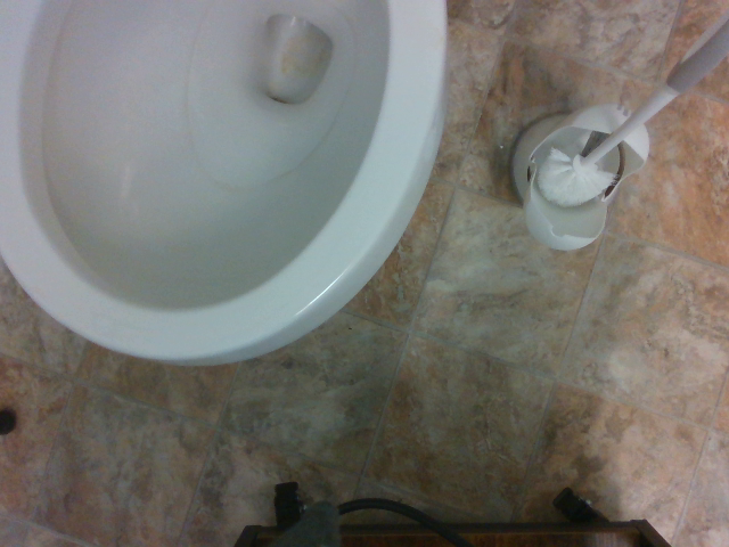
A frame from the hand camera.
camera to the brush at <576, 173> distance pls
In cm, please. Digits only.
78.8
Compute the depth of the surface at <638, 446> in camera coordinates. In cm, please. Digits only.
88.1
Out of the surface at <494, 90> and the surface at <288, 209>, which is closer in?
surface at <288, 209>
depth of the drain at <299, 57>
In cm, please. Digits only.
81.1
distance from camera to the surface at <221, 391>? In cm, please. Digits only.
90.5
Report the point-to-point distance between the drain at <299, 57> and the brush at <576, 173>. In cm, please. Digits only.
34.8
